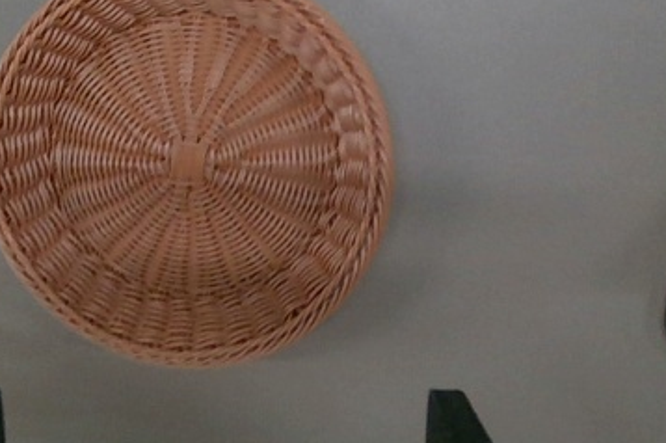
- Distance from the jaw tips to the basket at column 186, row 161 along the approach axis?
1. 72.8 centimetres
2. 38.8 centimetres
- 2
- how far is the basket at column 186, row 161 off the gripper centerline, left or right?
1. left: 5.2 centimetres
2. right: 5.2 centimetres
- 1
